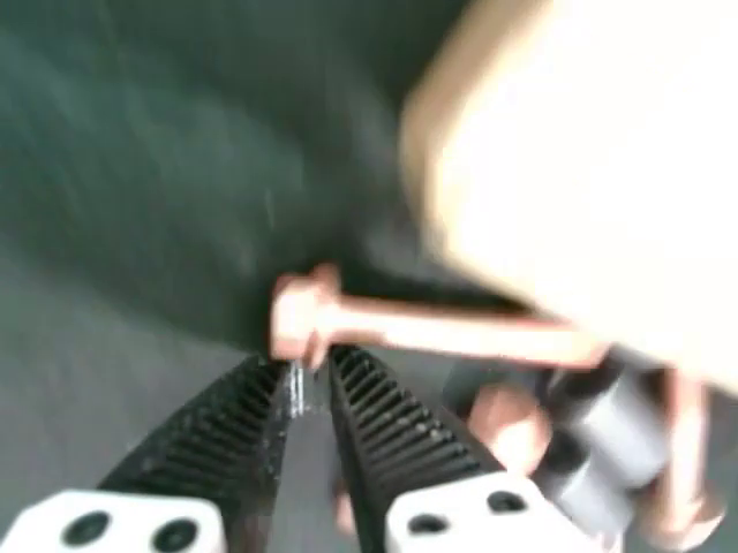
Prompt: Based on this photo, what's the distance between the spot at pixel (174, 110) and the bolt located at (438, 331), in centimetres?
Response: ~7.1 cm

Prompt: I'd like to know which is nearer the camera: the spot at pixel (147, 395) or the spot at pixel (174, 110).
Response: the spot at pixel (174, 110)

Prompt: What's the z-distance of the spot at pixel (413, 417) from the camera, in centimetres?
Response: ~10.0 cm

Prompt: From the camera, how far is the bolt located at (438, 331), in centimetres?
Response: ~11.8 cm

